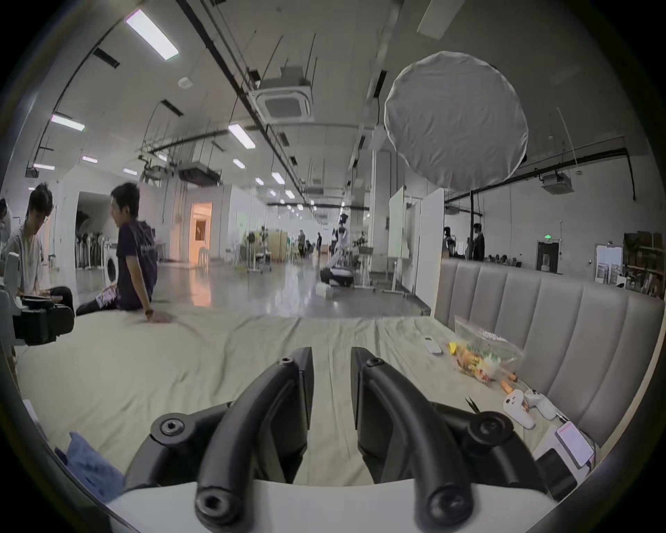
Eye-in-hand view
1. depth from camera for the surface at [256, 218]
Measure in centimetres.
724.1
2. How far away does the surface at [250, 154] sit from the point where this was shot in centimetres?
620.5
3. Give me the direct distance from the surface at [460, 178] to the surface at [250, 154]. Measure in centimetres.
749.9
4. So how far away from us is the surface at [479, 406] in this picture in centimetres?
33.2
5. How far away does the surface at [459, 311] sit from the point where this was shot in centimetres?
77.6
